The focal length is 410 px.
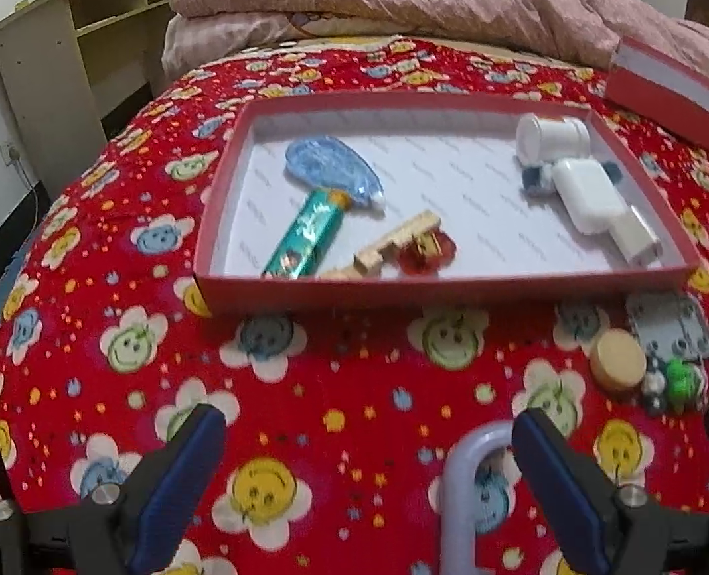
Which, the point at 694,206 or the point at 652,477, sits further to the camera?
the point at 694,206

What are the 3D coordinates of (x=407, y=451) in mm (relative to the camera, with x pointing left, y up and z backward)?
(-21, -67, -156)

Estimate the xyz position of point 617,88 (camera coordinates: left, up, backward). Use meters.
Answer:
(-0.321, 0.250, -0.380)

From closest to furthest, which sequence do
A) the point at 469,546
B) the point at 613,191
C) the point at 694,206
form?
the point at 469,546, the point at 613,191, the point at 694,206

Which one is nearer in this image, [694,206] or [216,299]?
[216,299]

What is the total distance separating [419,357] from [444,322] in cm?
2.3

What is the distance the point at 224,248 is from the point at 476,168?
0.18 meters

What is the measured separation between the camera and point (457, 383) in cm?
17.3

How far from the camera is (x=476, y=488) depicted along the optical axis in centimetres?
14.5

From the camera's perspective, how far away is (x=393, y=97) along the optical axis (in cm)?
27.9

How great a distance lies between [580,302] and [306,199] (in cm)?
17.2

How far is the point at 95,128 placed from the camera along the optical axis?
3.423 feet

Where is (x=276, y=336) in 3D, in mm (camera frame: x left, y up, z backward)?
(37, -23, -190)

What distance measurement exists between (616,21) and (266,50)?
0.70 metres

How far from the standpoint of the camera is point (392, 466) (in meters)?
0.15

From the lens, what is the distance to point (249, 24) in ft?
2.11

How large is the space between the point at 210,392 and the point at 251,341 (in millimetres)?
32

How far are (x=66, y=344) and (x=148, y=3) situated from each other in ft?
5.91

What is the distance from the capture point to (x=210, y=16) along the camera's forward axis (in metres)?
0.66

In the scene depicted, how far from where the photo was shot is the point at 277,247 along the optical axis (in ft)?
0.69

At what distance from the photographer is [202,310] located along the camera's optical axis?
0.649ft

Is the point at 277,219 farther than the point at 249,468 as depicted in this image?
Yes

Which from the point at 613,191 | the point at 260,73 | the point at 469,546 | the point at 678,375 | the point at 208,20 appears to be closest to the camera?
the point at 469,546
